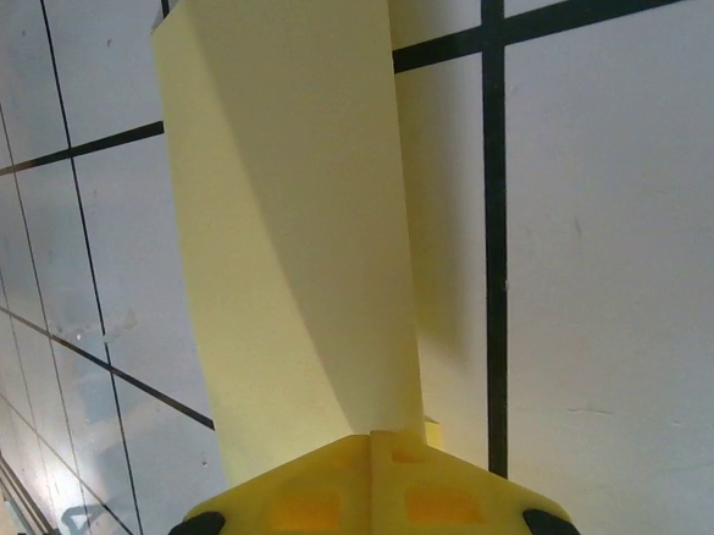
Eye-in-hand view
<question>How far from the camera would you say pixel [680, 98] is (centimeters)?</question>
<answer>6.1 centimeters or so.</answer>
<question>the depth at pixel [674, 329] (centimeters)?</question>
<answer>Estimated at 6.5 centimeters.</answer>
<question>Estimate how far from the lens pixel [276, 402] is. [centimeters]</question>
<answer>I'd say 13.1 centimeters.</answer>
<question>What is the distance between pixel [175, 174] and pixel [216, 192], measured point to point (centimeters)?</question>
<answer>It's about 2.5 centimeters.</answer>
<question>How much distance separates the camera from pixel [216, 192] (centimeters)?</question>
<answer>It's 13.3 centimeters away.</answer>
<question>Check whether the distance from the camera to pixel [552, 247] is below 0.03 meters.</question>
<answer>no</answer>
